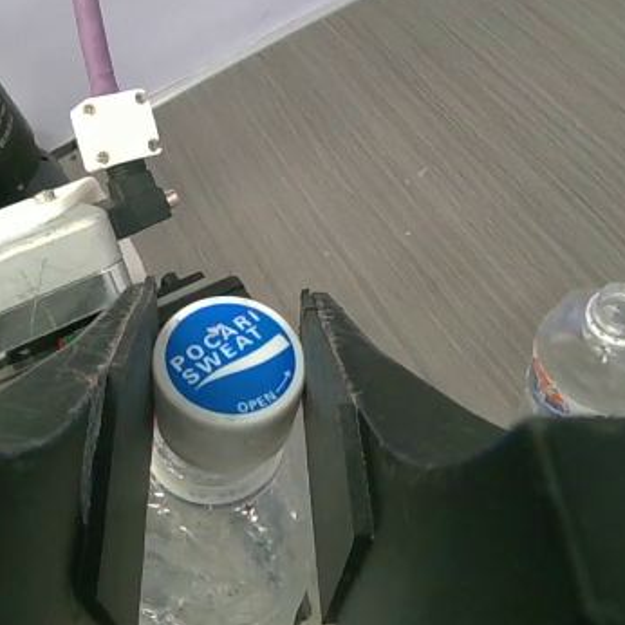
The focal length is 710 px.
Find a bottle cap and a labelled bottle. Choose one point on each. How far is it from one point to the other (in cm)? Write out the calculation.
Bottle cap: pixel (230, 356), depth ≈ 12.8 cm
Labelled bottle: pixel (602, 347), depth ≈ 35.6 cm
Gap across the image ≈ 18.8 cm
Depth gap = 35.6 − 12.8 = 22.8 cm
Distance = √(gap across the image² + depth gap²) = √(18.8² + 22.8²) = 29.6 cm
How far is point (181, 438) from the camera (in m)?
0.126
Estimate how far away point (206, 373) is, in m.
0.125
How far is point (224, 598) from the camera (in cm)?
17.1
